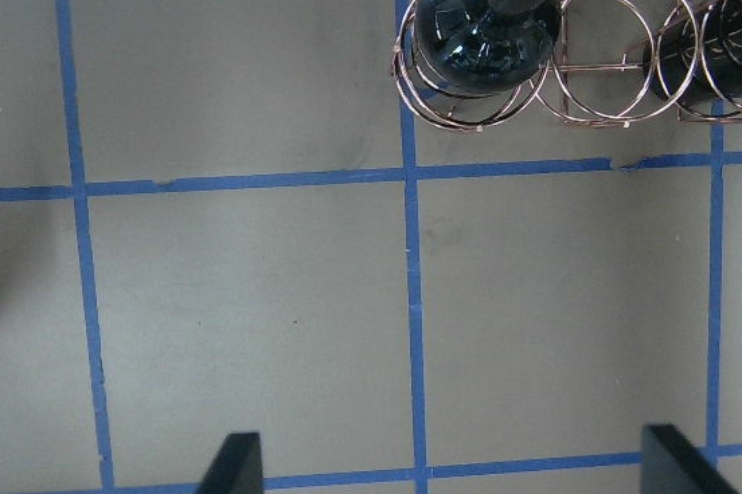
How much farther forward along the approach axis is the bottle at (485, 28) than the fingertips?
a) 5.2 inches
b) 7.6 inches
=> a)
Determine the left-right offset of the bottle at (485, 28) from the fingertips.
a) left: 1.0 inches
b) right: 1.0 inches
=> b)
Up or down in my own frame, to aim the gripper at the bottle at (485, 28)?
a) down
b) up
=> b)
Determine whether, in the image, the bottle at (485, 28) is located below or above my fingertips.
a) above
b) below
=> a)
